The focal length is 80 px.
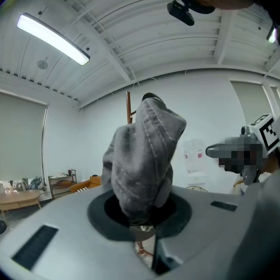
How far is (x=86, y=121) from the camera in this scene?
88.64 inches

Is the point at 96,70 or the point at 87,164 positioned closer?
the point at 96,70

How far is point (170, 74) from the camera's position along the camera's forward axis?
147.7cm

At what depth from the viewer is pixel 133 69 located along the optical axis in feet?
4.75

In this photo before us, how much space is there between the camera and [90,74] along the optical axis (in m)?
1.36

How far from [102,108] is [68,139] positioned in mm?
1353

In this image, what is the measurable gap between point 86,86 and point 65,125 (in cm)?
124.6

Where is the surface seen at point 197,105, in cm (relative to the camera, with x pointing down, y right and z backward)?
(-61.9, 104.0, -125.3)

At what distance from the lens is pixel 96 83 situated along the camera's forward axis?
1.66m

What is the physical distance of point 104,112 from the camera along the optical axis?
2017 mm

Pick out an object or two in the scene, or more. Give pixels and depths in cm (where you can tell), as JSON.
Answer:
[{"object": "cap", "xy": [146, 159]}, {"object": "brown coat rack", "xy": [128, 112], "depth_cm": 60.0}]

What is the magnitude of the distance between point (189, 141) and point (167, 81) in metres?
1.34

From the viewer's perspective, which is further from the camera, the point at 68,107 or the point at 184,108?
the point at 68,107

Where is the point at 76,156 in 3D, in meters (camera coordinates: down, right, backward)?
(0.507, -1.905, -2.048)

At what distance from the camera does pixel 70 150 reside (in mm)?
1919

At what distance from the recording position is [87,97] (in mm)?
2093

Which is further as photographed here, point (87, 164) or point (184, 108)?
point (87, 164)

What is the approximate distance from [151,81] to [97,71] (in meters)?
1.22
